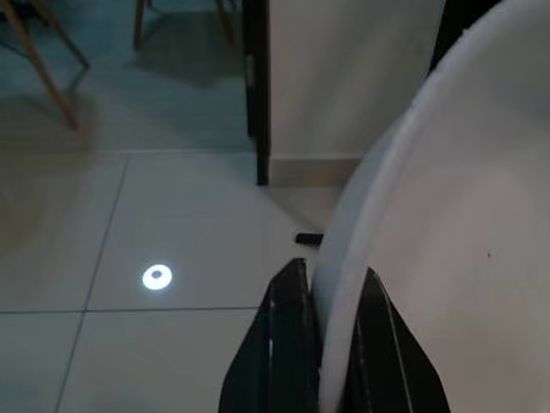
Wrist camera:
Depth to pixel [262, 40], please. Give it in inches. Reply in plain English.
Maybe 37.1 inches.
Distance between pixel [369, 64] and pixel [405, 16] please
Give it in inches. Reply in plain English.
Straight line: 4.3 inches.
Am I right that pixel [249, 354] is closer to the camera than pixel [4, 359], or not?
Yep.
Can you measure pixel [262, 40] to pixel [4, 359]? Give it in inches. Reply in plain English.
Best guess: 30.1 inches.
